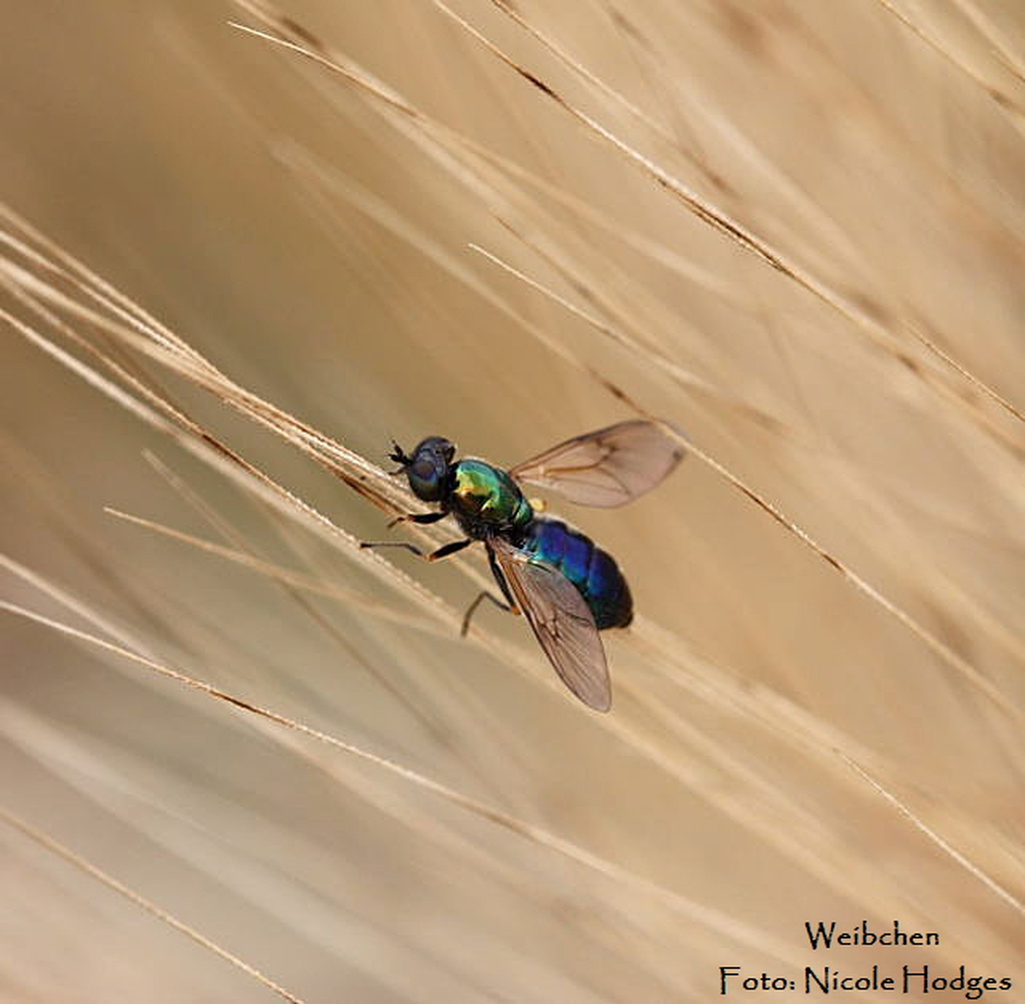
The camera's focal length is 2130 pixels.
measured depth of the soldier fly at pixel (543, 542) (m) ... 0.07
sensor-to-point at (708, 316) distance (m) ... 0.07
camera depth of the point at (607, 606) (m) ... 0.06
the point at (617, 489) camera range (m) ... 0.07
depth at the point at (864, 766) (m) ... 0.06
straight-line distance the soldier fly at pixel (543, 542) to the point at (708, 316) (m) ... 0.01
